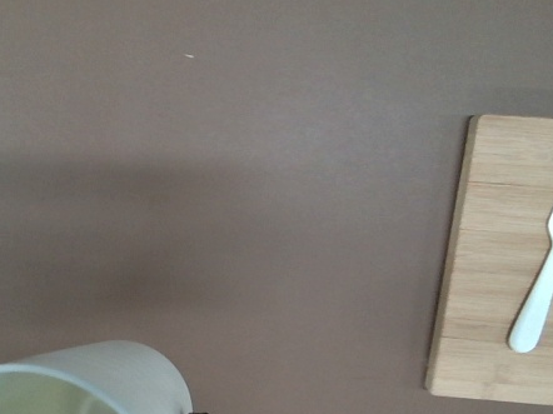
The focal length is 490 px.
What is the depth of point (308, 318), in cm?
42.6
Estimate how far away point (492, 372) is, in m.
0.416
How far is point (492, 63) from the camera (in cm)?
37.4
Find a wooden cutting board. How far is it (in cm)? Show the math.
Location: (519, 160)
Endpoints: (518, 401), (534, 117)
Apparent span = √((534 − 518)² + (401 − 117)²) = 284 px
Actual span ≈ 24.0 cm
Depth = focal length × actual span / apparent span = 490 × 24.0 / 284 = 41.4 cm
